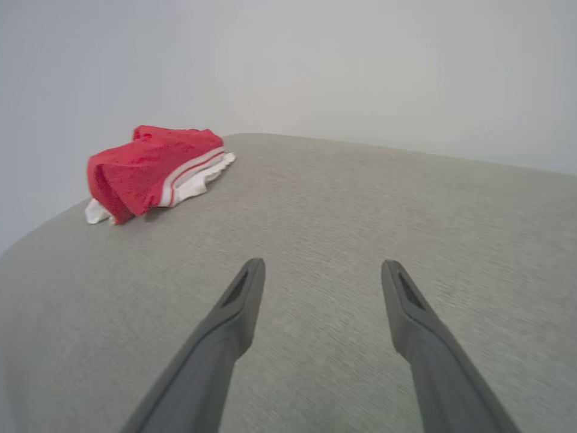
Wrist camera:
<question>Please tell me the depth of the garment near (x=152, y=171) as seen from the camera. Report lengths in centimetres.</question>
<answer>The estimated depth of the garment near (x=152, y=171) from the camera is 37.6 centimetres.</answer>
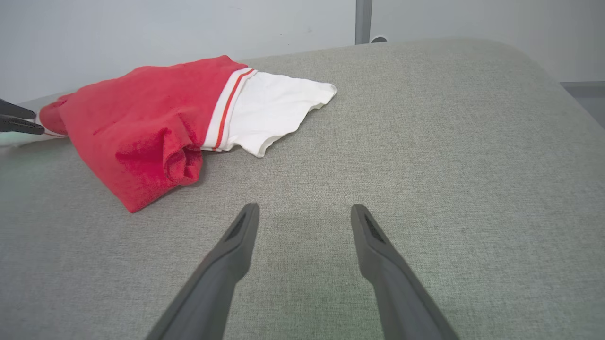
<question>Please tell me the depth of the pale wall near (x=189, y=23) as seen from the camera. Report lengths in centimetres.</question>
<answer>The estimated depth of the pale wall near (x=189, y=23) from the camera is 50.4 centimetres.</answer>
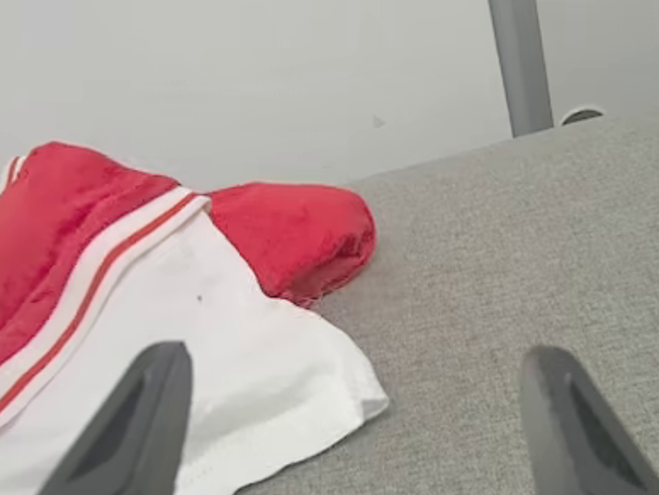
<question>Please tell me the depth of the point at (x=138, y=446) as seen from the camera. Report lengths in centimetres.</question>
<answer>The estimated depth of the point at (x=138, y=446) from the camera is 8.9 centimetres.</answer>
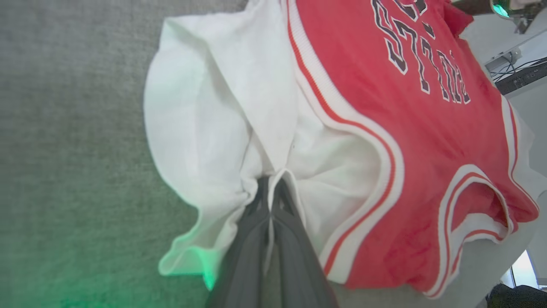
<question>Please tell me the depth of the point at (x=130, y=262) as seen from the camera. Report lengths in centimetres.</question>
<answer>The estimated depth of the point at (x=130, y=262) from the camera is 7.0 centimetres.</answer>
